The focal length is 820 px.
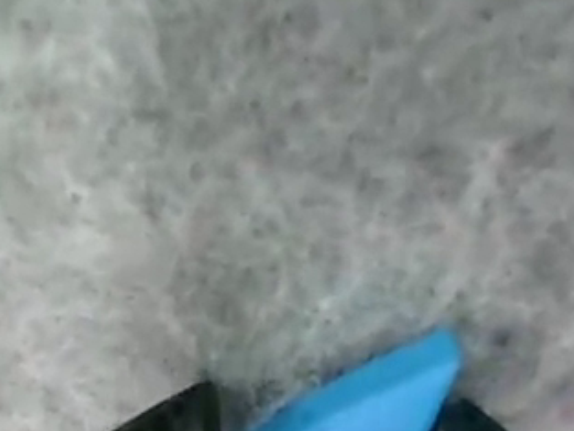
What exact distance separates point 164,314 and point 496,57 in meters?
0.049

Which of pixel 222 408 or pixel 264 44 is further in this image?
pixel 222 408

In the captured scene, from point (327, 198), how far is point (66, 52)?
1.28 inches

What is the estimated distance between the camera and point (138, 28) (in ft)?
0.286

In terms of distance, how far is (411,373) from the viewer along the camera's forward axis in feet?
0.341

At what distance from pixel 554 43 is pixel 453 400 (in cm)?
4.8

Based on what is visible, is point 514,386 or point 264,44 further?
point 514,386

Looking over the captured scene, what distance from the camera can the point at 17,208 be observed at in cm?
9.6

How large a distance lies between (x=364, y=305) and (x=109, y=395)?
0.037m

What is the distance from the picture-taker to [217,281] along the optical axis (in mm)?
101

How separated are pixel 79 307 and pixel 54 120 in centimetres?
2.5

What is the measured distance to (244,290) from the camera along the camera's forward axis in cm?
10.2

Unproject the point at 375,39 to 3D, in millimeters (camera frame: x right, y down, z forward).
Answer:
(9, -18, 87)

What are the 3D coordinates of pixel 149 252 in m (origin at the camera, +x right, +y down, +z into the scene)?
(-0.017, 0.004, 0.099)

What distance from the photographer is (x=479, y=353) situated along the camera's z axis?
10.6cm

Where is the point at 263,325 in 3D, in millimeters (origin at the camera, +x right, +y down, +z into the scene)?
(-3, 14, 104)

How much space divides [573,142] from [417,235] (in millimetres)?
20

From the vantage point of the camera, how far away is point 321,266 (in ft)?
0.328

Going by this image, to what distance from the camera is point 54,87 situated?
9.0 cm

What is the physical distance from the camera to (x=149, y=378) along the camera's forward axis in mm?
108
